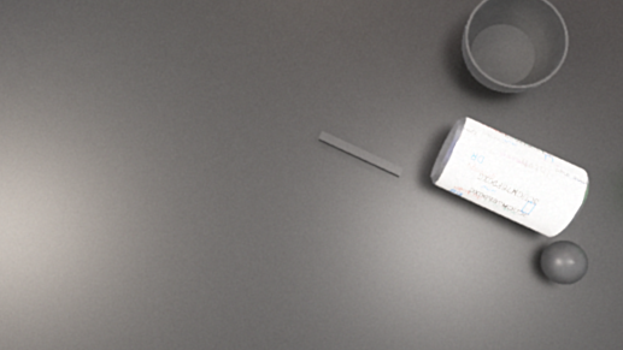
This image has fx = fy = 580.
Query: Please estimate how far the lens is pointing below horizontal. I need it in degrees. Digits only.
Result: 81
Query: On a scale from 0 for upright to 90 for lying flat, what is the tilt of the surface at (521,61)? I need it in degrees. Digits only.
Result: 90
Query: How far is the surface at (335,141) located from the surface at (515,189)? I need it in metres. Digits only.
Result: 0.17
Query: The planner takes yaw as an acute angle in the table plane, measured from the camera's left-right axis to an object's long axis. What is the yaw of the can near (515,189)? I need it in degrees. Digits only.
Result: 25
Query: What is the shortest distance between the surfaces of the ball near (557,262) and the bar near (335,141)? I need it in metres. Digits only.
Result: 0.15
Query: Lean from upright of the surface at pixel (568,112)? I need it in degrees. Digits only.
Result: 90
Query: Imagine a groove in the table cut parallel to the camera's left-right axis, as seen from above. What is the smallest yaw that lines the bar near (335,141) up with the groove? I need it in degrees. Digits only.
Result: 26
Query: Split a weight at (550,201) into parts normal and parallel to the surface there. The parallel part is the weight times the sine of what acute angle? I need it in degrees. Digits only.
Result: 22
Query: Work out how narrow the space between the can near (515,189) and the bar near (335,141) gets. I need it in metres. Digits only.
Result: 0.03
